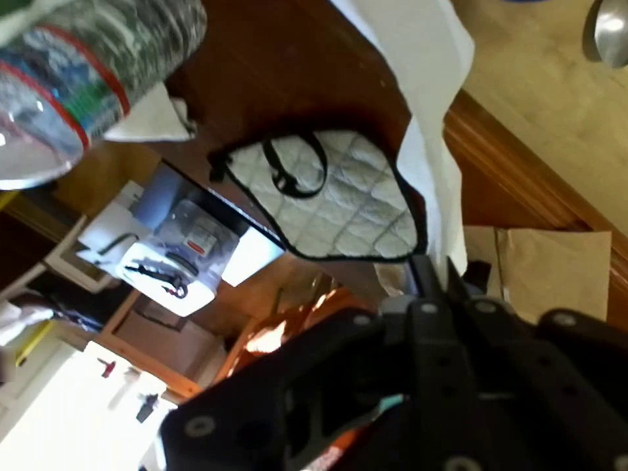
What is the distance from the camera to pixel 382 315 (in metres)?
0.13

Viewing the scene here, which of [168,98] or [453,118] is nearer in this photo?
[453,118]

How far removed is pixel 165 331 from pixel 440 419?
421.4 cm

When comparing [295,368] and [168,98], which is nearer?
[295,368]

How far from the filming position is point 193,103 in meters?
0.43

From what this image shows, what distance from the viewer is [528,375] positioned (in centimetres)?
9.1

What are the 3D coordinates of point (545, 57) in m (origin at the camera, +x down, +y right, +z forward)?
(-0.157, 0.204, 0.414)

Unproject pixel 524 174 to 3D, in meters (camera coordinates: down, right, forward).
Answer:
(-0.045, 0.153, 0.343)

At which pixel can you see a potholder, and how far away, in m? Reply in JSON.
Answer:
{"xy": [337, 196], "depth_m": 0.414}

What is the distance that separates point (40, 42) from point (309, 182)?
214mm

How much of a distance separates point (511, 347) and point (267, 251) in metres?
1.89

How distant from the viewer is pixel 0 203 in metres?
3.57

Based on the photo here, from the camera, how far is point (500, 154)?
0.34 meters

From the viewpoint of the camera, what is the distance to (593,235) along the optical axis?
1.128 feet

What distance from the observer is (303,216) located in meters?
0.46

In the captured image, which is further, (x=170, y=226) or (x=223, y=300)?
(x=223, y=300)

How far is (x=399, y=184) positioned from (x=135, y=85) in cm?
19.6

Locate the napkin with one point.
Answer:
(432,85)

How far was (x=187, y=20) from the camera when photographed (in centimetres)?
32.4
